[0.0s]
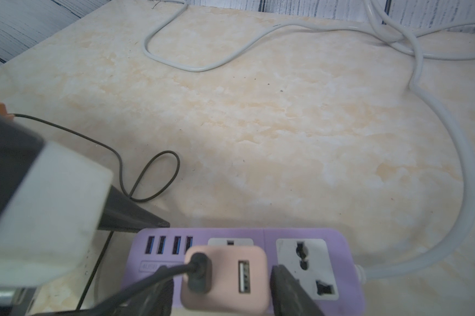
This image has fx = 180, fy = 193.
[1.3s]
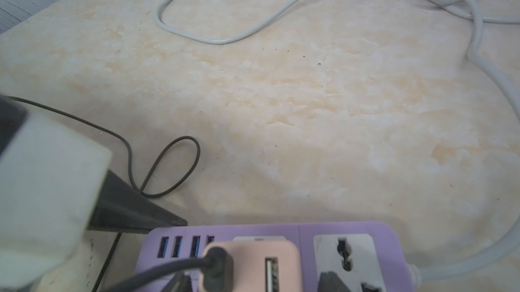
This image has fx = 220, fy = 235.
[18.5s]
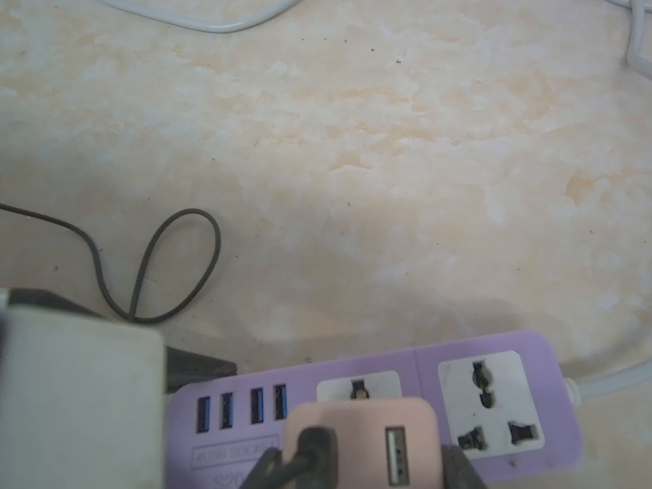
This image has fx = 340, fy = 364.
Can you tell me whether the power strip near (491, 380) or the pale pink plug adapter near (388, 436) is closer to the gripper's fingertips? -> The pale pink plug adapter
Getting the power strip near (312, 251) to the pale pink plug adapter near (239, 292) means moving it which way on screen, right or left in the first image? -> Left
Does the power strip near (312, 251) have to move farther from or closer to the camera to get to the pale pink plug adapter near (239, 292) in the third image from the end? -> Closer
